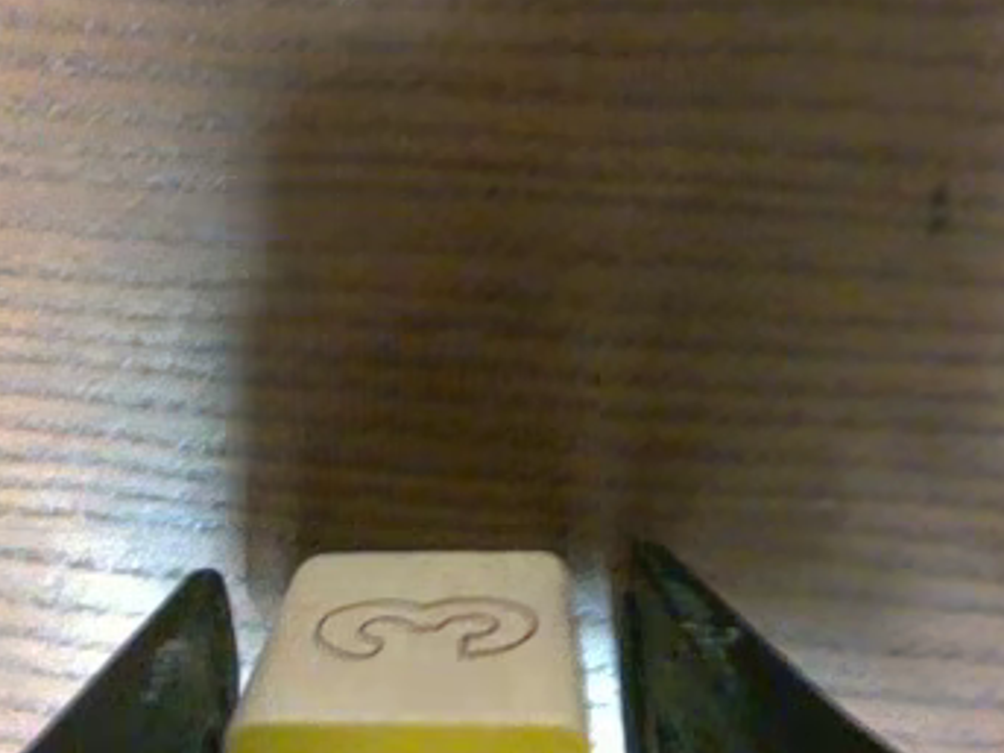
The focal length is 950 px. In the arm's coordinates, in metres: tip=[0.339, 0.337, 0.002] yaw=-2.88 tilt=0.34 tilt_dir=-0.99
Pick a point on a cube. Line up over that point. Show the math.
Cube: pixel (408, 722)
Where the gripper would land: (401, 643)
Offset right in the picture: about 0.003 m
Offset up in the picture: about 0.006 m, ignoring height (the point only appears below the landing spot because of the viewpoint)
Picture right, in the arm's axes = (cos(yaw), sin(yaw)) = (cos(-2.88), sin(-2.88)) = (-0.966, -0.259)
Picture up, in the arm's axes = (-sin(yaw), cos(yaw)) = (0.259, -0.966)
Move = offset right * picture right + offset up * picture up = 0.003 * (-0.966, -0.259) + 0.006 * (0.259, -0.966) = (-0.001, -0.007) m
New position = tip + move = (0.339, 0.337) + (-0.001, -0.007) = (0.338, 0.330) m
Length of the move = sqrt((-0.001)^2 + (-0.007)^2) = 0.007 m
Lined up before moving (within 0.02 m)? 0.007 < 0.02, so yes
